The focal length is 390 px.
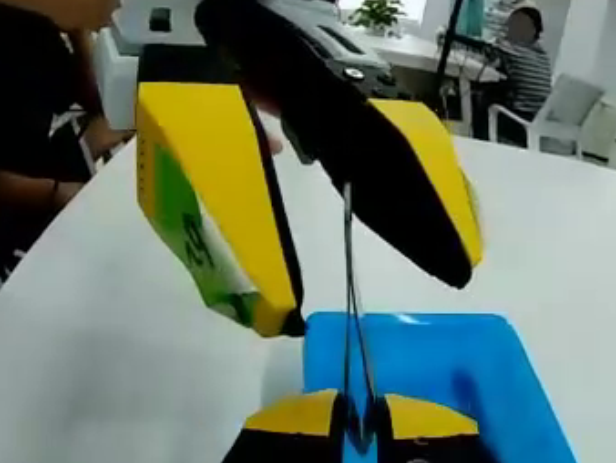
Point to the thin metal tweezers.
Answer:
[356,358]

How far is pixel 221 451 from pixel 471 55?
89.31 inches

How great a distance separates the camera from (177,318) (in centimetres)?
25.4

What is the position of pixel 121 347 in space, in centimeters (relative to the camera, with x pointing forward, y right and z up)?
(22.5, -12.5, -7.5)

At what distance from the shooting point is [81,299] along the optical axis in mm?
252

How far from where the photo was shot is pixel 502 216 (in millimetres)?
421

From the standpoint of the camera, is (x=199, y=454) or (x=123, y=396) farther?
(x=123, y=396)

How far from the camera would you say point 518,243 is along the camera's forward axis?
0.375m

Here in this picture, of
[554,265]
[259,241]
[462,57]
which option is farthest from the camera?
[462,57]

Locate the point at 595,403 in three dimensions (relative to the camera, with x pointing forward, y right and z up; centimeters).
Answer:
(20.0, 20.1, -12.9)

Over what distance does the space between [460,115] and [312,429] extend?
2.357 meters

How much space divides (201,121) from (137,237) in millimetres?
285

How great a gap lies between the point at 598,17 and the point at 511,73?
7.283 feet

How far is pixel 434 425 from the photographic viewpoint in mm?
85

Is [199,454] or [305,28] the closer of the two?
[305,28]

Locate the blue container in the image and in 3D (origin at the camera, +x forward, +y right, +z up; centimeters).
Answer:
[482, 394], at (20.5, 10.4, -10.3)

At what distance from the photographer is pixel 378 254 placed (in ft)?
1.109

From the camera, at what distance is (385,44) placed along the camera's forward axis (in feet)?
6.967

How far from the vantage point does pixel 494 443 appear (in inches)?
7.09
